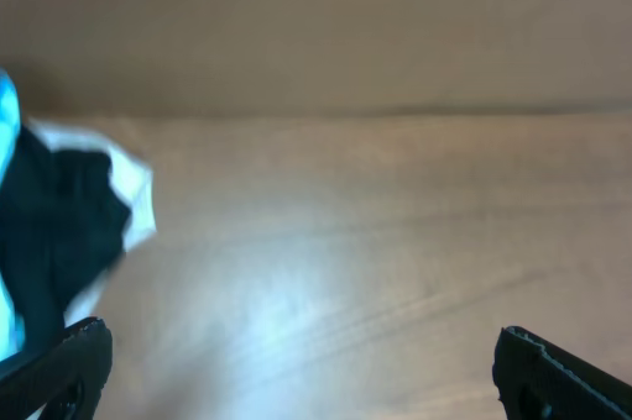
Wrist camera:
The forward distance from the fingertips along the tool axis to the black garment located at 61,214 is 7.8 inches.
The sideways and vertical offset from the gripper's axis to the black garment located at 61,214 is 7.4 inches left and 2.9 inches down.
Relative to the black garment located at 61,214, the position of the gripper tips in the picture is lower.
